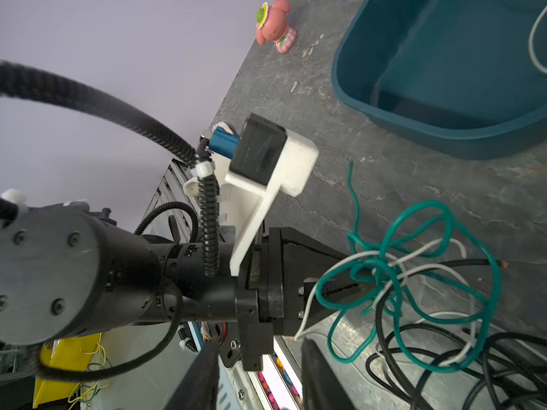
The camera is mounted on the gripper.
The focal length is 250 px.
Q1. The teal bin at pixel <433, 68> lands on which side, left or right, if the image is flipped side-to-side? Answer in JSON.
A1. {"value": "left"}

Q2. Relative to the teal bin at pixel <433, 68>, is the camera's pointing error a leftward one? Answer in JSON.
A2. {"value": "yes"}

